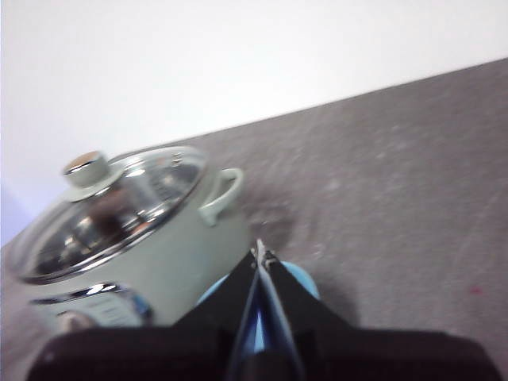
**For alignment with the steamer at x=152, y=247, what lateral step should the arm take, in mm? Roughly is fine.**
Left: 96mm

**Guess how far the steamer at x=152, y=247 is from the lens. [mm] Roughly is fine.**
319mm

